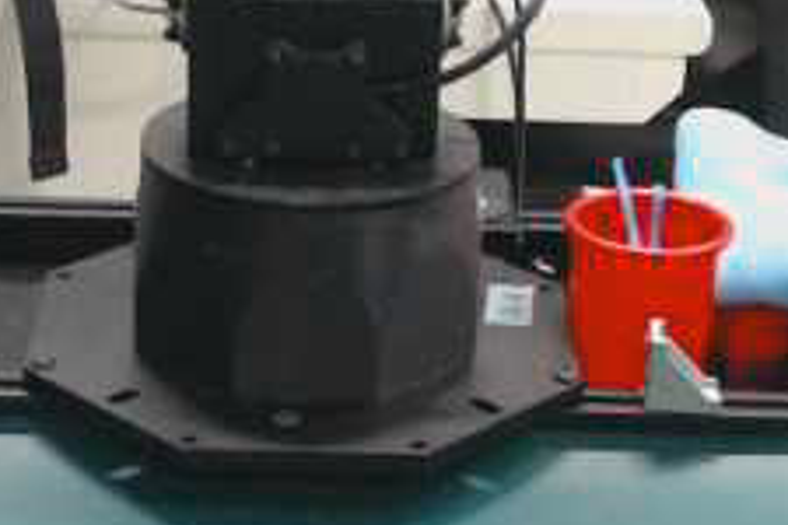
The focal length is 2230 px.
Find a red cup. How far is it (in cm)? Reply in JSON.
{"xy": [646, 288], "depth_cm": 94.1}
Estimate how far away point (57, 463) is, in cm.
85.9
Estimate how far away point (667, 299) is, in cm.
94.3
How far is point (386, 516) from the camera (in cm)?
82.8
